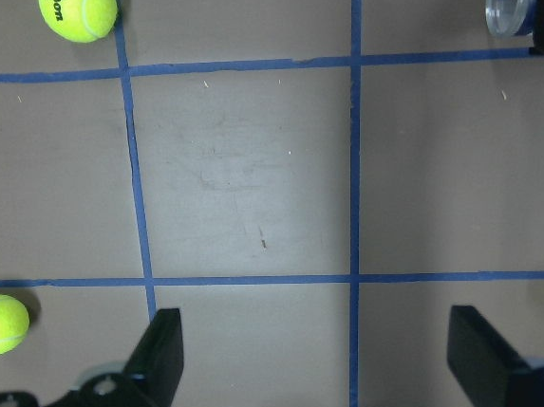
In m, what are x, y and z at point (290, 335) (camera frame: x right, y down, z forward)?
(0.023, 0.159, 0.533)

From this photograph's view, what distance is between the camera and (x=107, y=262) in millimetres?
527

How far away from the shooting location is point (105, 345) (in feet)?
1.825

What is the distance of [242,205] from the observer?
19.56 inches

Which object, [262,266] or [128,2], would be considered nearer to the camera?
[128,2]

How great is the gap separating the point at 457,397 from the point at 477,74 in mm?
383

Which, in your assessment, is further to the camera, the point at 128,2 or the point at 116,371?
the point at 128,2

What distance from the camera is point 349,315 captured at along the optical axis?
1.711 ft

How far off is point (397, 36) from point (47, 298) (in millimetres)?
498

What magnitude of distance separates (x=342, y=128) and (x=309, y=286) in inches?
7.25

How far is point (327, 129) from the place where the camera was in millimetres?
469

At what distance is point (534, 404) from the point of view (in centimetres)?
8.9

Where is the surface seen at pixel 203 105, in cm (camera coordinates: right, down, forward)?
(-7.2, -10.3, 47.2)

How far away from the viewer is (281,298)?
522 millimetres

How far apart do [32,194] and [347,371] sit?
1.391 feet

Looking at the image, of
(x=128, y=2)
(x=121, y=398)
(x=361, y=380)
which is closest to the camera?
(x=121, y=398)

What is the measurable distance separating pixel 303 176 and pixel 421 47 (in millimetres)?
176

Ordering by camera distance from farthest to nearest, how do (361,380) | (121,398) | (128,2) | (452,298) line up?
1. (361,380)
2. (452,298)
3. (128,2)
4. (121,398)

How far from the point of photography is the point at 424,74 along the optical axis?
0.447 metres

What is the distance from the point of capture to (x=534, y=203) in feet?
1.548

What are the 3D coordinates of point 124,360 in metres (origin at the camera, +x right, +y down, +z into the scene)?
(-0.184, 0.196, 0.559)

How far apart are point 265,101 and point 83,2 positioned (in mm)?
189
